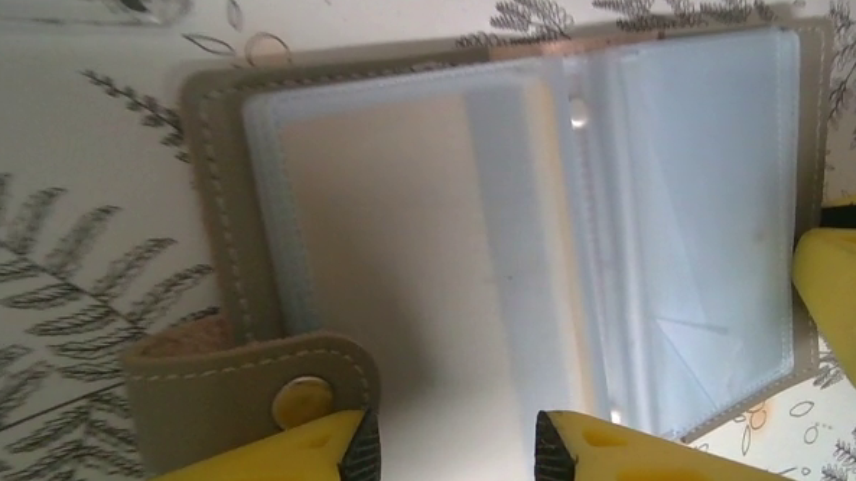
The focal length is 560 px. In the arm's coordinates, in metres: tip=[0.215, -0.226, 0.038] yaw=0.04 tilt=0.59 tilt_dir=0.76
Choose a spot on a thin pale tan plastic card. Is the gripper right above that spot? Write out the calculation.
Thin pale tan plastic card: at (370, 302)
Going straight down, the gripper lands at: (424, 406)
Offset right in the picture ≈ -0.009 m
Offset up in the picture ≈ 0.021 m
Picture right, in the arm's axes = (cos(yaw), sin(yaw)) = (cos(0.04), sin(0.04)) = (0.999, 0.040)
Picture up, in the arm's axes = (-sin(yaw), cos(yaw)) = (-0.040, 0.999)
Move = offset right × picture right + offset up × picture up = -0.009 × (0.999, 0.040) + 0.021 × (-0.040, 0.999) = (-0.010, 0.021) m
Goal = tip + move = (0.215, -0.226) + (-0.010, 0.021) = (0.205, -0.205) m
Distance to move = √((-0.010)² + 0.021²) = 0.023 m
Lined up (within 0.02 m)? 0.023 ≥ 0.02, so no
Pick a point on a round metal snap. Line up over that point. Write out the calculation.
Round metal snap: at (302, 393)
Going straight down, the gripper lands at: (424, 406)
Offset right in the picture ≈ -0.024 m
Offset up in the picture ≈ 0.009 m
Picture right, in the arm's axes = (cos(yaw), sin(yaw)) = (cos(0.04), sin(0.04)) = (0.999, 0.040)
Picture up, in the arm's axes = (-sin(yaw), cos(yaw)) = (-0.040, 0.999)
Move = offset right × picture right + offset up × picture up = -0.024 × (0.999, 0.040) + 0.009 × (-0.040, 0.999) = (-0.024, 0.008) m
Goal = tip + move = (0.215, -0.226) + (-0.024, 0.008) = (0.191, -0.218) m
Distance to move = √((-0.024)² + 0.008²) = 0.025 m
Already lined up (within 0.02 m)? 0.025 ≥ 0.02, so no
